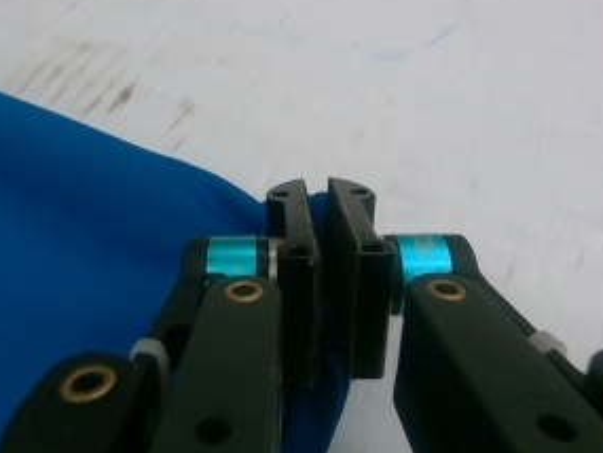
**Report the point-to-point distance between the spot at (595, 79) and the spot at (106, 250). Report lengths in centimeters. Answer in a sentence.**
The distance is about 19.1 centimetres.

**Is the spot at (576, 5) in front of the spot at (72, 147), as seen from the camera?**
No

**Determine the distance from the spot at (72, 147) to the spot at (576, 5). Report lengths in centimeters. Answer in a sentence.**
They're about 22.0 centimetres apart.

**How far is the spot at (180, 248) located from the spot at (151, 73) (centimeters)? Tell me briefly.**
About 10.2 centimetres.

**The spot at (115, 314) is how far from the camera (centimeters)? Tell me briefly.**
Around 13.3 centimetres.

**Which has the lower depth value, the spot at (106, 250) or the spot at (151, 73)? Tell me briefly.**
the spot at (106, 250)

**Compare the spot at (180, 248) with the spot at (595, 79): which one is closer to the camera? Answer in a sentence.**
The spot at (180, 248) is nearer the lens.

